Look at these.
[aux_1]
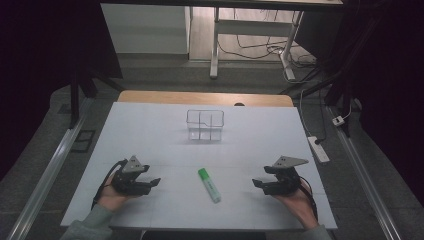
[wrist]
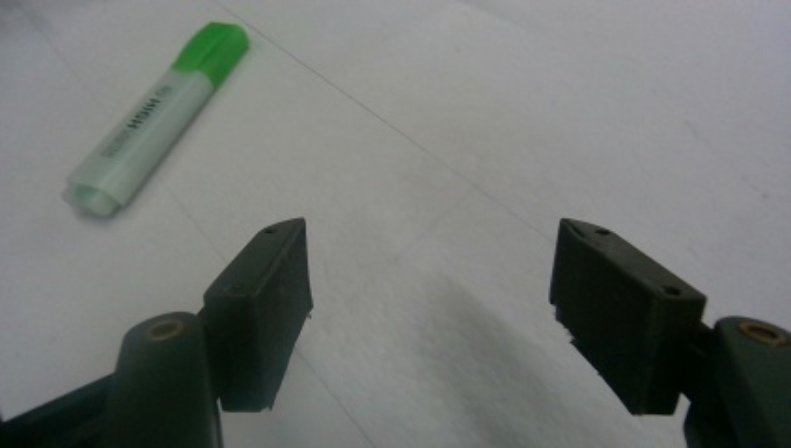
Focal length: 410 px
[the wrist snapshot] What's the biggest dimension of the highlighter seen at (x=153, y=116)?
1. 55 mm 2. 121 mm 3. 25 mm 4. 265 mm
2
